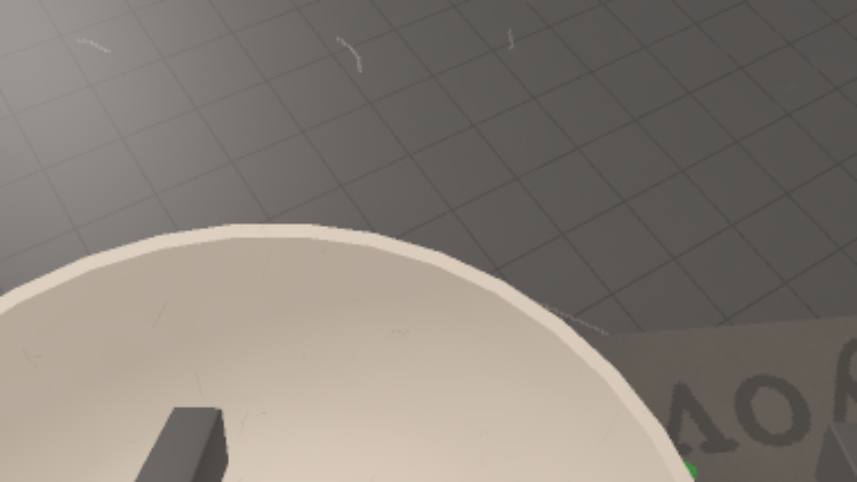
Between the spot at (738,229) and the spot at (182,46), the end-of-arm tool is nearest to the spot at (738,229).
